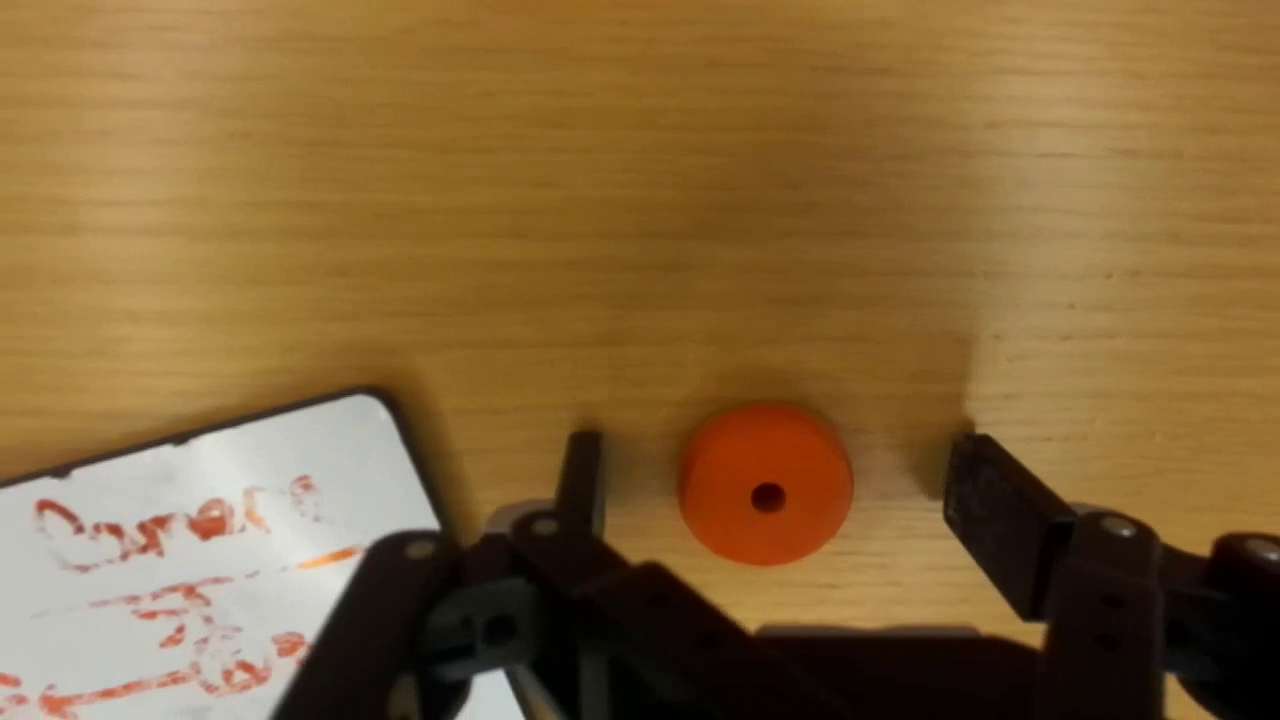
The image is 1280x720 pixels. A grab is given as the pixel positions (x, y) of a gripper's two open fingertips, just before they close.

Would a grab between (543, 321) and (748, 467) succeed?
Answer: No

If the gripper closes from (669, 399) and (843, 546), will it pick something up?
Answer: Yes

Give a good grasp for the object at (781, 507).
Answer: [[633, 518], [891, 431]]

